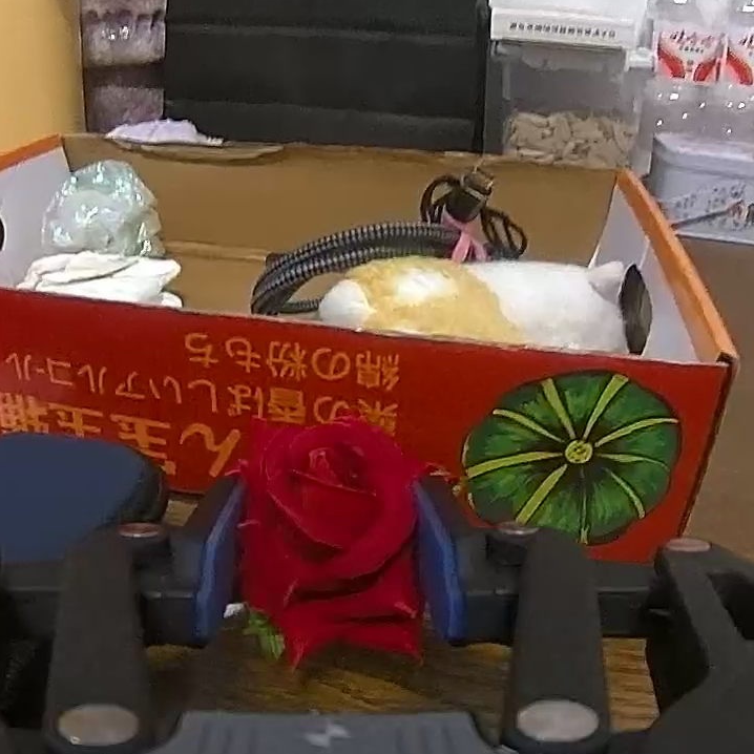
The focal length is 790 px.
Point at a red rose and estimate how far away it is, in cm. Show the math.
Location: (331, 495)
Opposite edges: (327, 644), (334, 423)
Size in pixels = √((334 − 327)² + (644 − 423)²) = 221 px
Physical size ≈ 3.9 cm
Depth = focal length × physical size / size in pixels = 790 × 3.9 / 221 = 13.9 cm
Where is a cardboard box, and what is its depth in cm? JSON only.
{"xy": [605, 443], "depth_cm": 19.3}
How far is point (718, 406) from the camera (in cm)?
18.4
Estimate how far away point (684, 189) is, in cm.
50.7
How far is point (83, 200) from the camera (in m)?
0.374
